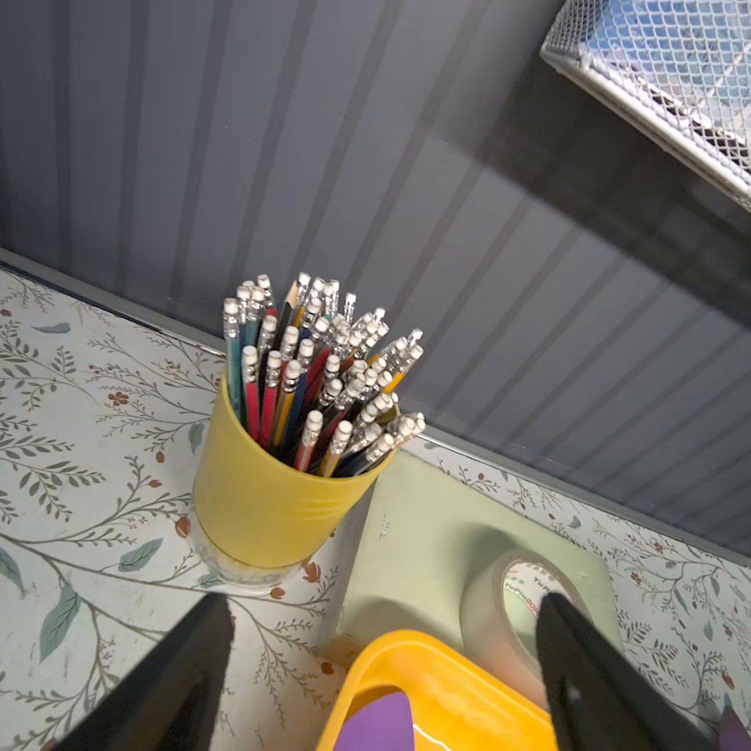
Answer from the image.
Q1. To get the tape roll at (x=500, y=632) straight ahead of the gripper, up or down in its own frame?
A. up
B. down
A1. B

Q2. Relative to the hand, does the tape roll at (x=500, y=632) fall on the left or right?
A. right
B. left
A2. A

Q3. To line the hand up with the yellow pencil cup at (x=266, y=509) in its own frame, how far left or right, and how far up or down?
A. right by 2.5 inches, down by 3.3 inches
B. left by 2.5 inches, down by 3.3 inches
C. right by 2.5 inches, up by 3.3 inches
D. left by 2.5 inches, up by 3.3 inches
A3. B

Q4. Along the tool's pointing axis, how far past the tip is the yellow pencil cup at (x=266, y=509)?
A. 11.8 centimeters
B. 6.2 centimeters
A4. A

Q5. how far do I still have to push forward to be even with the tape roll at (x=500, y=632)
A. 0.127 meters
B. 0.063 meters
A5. A

